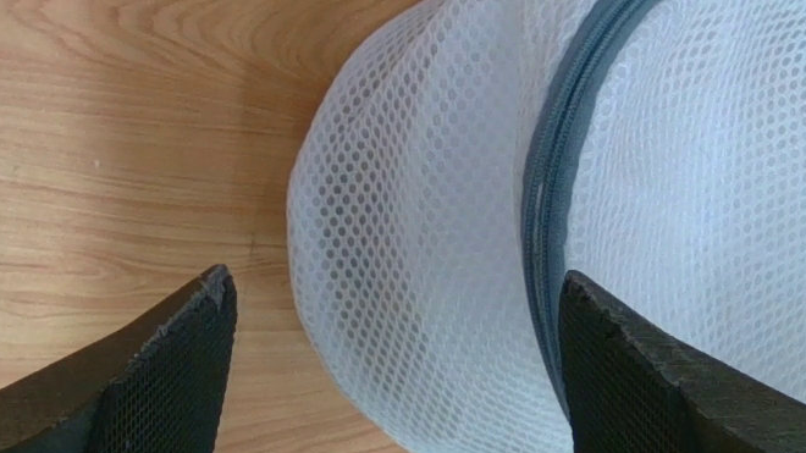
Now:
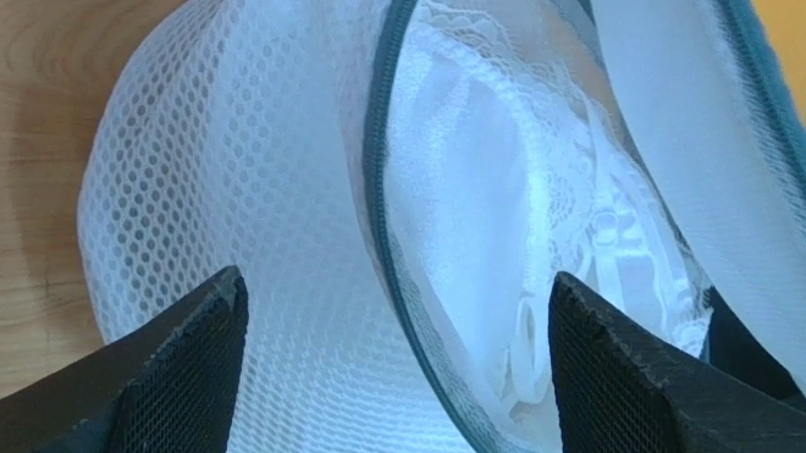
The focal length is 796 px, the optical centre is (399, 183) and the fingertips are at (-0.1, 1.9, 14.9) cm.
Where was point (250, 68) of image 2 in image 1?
[458, 71]
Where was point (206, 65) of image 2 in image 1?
[418, 65]
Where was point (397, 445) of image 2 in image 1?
[546, 443]
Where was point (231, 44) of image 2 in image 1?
[443, 48]
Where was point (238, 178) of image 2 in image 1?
[435, 169]
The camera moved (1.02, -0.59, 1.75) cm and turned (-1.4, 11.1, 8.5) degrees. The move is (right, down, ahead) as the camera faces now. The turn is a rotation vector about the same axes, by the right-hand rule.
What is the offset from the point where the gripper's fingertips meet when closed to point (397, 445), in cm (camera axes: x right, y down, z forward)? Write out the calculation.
Match in image 1: (546, 443)
Lens distortion: small
With the camera's turn undone = (546, 443) rotated by (1.4, -11.1, -8.5) degrees = (424, 404)
Disparity in y = 404 - 445 = -41 px
Pixels from centre = 404 - 183 = 221 px
Depth = (focal length * move down - pixels from centre * move ahead) / disparity = (796 * (-0.59) - 221 * 1.75) / (-41) = (-469.64 - 386.75) / (-41) = -856.39 / (-41) = 20.9 cm
Right of the camera = (x - centre x) * depth / focal length = (397 - 399) * 20.9 / 796 = -0.1 cm
Down from the camera = (y - centre y) * depth / focal length = (445 - 183) * 20.9 / 796 = 6.9 cm
From the fingertips = (right, down, depth) - fingertips = (-0.1, 6.9, 20.9) - (-0.1, 1.9, 14.9) = (0.0, 5.0, 6.0) cm
Between the fingers? no
